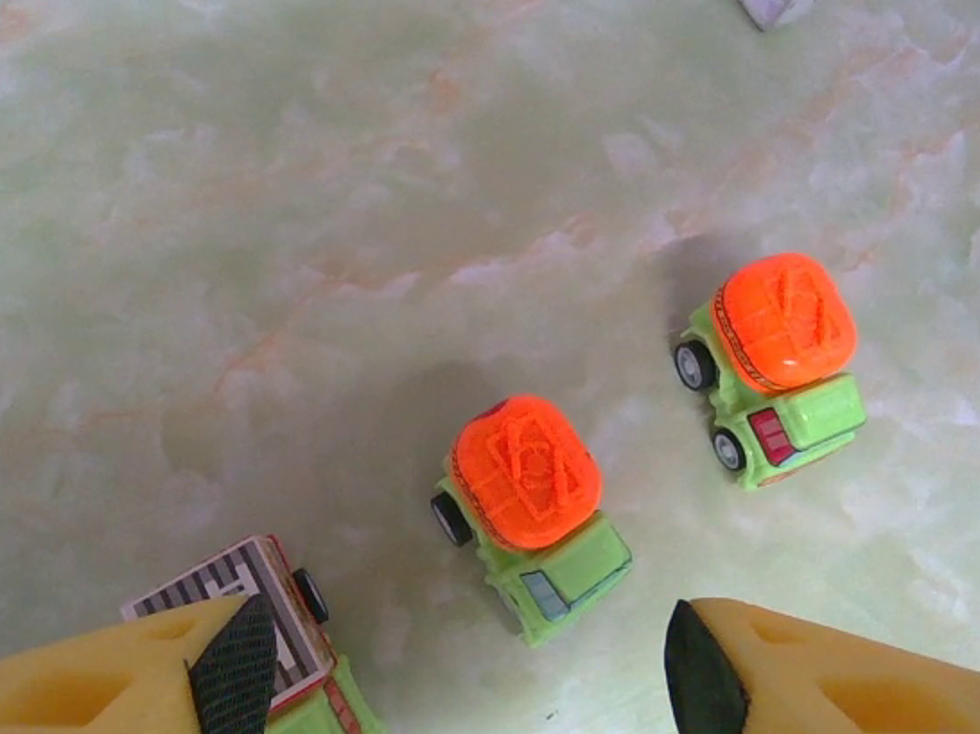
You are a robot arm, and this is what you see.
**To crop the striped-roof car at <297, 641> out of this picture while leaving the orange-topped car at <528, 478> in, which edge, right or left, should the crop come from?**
Left

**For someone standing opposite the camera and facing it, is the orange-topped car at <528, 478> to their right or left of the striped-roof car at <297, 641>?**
Left

